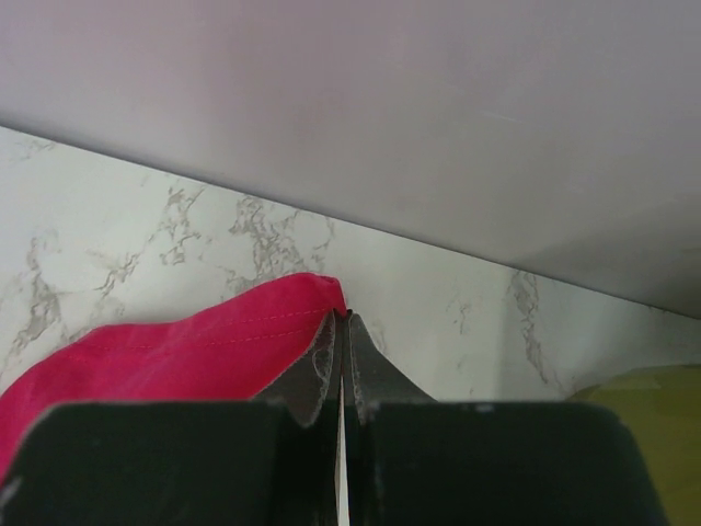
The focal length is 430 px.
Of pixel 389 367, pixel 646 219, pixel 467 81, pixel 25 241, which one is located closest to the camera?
pixel 389 367

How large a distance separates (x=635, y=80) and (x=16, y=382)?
0.834 ft

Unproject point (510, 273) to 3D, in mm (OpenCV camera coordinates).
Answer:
(101, 6, 265)

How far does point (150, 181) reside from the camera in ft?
0.738

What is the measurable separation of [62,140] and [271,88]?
143 millimetres

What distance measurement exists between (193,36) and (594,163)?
144 mm

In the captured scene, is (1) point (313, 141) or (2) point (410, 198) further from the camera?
(2) point (410, 198)

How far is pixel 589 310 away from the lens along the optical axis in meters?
0.273

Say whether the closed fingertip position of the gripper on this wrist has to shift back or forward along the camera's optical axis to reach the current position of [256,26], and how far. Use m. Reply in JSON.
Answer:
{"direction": "back", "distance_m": 0.024}

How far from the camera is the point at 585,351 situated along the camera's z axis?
0.264 metres

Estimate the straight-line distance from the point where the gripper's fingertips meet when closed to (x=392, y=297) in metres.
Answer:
0.097

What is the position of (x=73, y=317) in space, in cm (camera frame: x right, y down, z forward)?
(-13.0, 2.5, 20.1)

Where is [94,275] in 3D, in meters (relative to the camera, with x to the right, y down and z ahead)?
(-0.124, 0.006, 0.208)

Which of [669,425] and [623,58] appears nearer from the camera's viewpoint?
[623,58]

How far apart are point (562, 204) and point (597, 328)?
127 millimetres

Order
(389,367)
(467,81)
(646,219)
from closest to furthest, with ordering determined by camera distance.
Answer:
1. (389,367)
2. (467,81)
3. (646,219)

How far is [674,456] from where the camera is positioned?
0.537 ft

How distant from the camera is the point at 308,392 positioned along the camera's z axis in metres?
0.082

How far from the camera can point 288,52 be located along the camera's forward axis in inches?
5.23

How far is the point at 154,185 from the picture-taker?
22.5 cm

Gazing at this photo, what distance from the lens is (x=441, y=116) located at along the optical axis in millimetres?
147

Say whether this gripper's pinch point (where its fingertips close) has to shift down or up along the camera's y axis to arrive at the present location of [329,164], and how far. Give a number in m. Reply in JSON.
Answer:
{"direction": "up", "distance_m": 0.066}

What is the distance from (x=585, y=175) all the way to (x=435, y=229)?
0.284 feet

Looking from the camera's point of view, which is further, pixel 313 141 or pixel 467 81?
pixel 313 141

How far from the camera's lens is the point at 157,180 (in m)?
0.226

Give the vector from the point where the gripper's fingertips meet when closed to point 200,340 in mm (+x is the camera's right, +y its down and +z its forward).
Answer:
(-65, 14, 46)

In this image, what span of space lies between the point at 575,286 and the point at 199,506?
292mm
